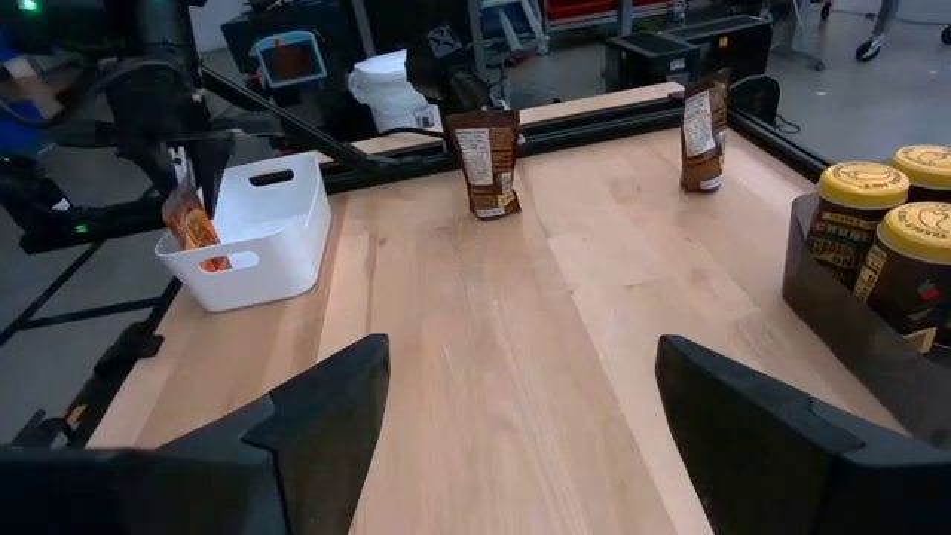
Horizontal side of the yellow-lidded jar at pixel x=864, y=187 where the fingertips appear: left
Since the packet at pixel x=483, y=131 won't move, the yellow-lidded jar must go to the left in the image to meet it.
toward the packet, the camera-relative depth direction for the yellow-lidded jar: farther
